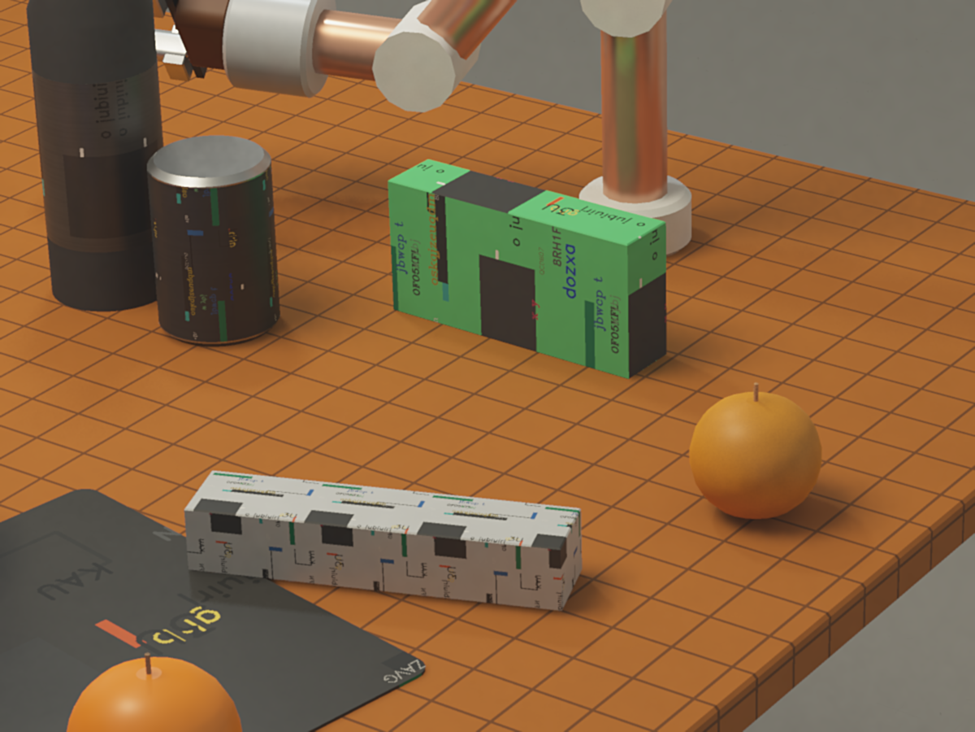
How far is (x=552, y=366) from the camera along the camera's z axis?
203.1 cm

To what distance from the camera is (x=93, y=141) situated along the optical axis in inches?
81.39

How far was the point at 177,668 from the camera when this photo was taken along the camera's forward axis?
158.5cm

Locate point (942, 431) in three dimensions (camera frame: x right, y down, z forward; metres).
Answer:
(0.257, 0.037, 1.942)

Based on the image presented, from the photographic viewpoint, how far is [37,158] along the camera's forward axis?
2.343 meters

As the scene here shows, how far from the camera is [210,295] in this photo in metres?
2.048

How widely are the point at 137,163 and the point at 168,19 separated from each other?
0.517 m

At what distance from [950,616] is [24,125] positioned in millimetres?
1325

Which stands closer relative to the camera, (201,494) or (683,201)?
(201,494)

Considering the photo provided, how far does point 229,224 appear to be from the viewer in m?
2.031

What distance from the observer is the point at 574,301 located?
6.609 ft

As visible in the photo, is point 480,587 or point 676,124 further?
point 676,124

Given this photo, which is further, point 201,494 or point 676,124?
point 676,124

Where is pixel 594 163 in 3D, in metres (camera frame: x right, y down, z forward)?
(0.072, -0.135, 2.307)

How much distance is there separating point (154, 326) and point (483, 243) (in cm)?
21.4

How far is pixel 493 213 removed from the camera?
79.82 inches

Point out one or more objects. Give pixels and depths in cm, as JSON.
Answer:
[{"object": "can", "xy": [214, 240], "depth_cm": 203.3}]

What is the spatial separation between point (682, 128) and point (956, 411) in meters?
2.605
